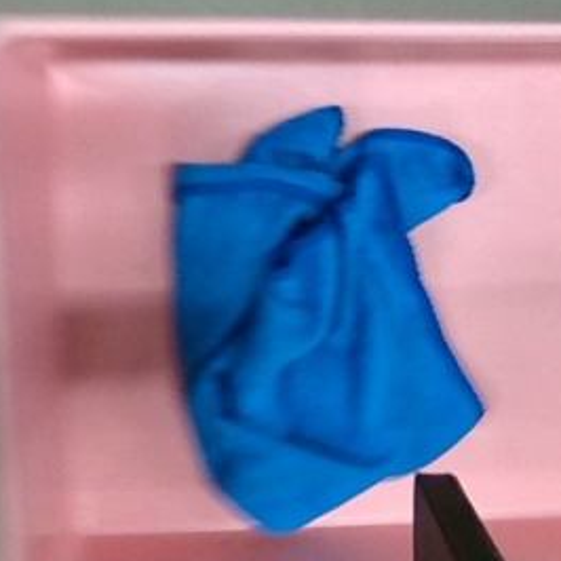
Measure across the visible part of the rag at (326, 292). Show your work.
Real size ≈ 17.3 cm
Edges: (318, 109), (336, 507)
Size in pixels = √((336 − 318)² + (507 − 109)²) = 398 px
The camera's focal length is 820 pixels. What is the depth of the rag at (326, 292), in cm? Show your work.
Depth = focal length × real size ÷ size in pixels = 820 × 17.3 ÷ 398 = 35.6 cm
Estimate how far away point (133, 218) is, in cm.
34.5
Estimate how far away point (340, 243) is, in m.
0.326
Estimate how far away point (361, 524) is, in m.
0.379
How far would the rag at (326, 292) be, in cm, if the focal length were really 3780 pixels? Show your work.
Depth = focal length × real size ÷ size in pixels = 3780 × 17.3 ÷ 398 = 164.3 cm
